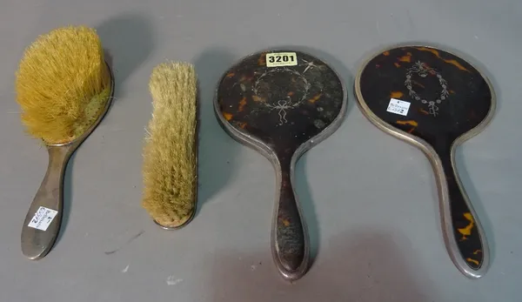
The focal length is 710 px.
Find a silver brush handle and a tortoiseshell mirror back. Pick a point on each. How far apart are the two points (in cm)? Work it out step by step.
Silver brush handle: at (46, 207), depth ≈ 77.2 cm
Tortoiseshell mirror back: at (282, 130), depth ≈ 79.5 cm
Difference across the image ≈ 26.9 cm
Depth difference = 79.5 − 77.2 = 2.3 cm
Distance = √(difference across the image² + depth difference²) = √(26.9² + 2.3²) = 27.0 cm
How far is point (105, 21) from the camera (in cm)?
94.6
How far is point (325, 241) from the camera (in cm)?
75.1
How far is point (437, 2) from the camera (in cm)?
93.9
